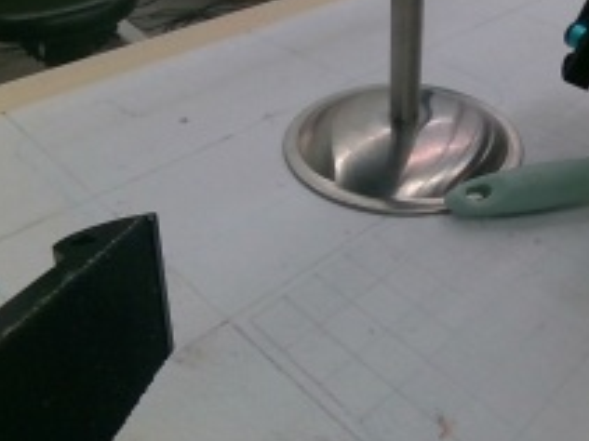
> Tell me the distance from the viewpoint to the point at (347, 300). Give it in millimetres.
283 millimetres
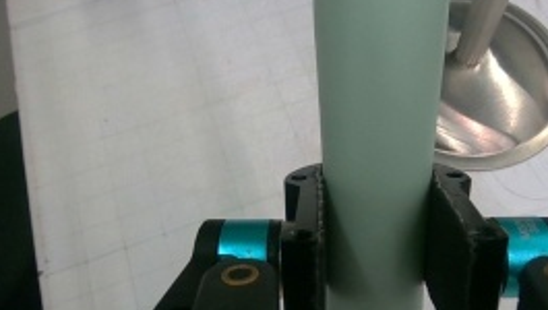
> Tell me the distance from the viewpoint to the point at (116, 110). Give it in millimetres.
318 millimetres
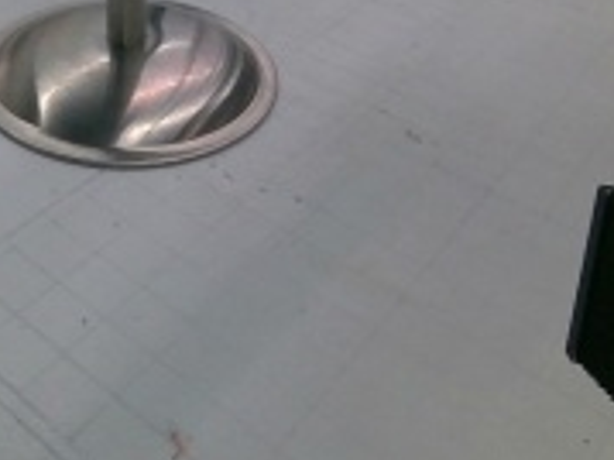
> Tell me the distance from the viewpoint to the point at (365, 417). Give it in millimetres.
245 millimetres
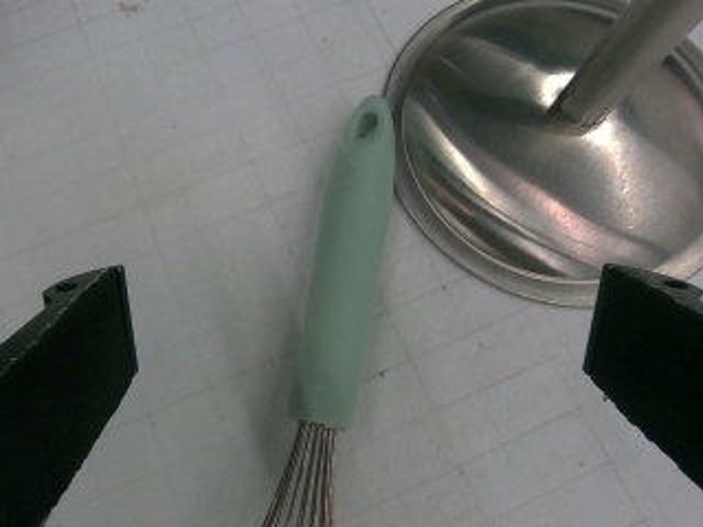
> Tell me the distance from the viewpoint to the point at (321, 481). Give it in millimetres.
156 millimetres
